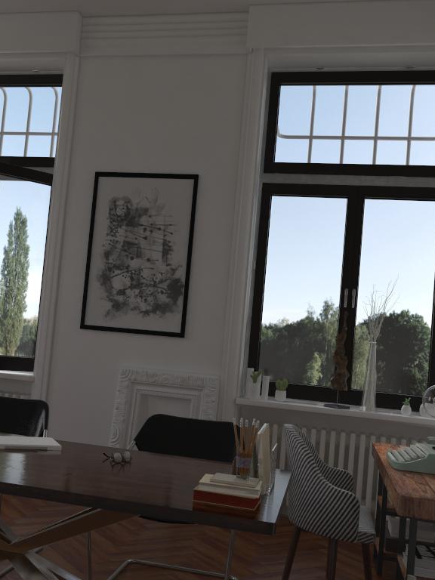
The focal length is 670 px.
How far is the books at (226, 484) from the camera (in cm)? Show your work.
Edges: (198, 481), (261, 490)
Real span ~ 22.2 cm
Span in pixels = sqrt((261 - 198)**2 + (490 - 481)**2) = 64 px
Distance = focal length * real span / span in pixels = 670 * 22.2 / 64 = 232.4 cm
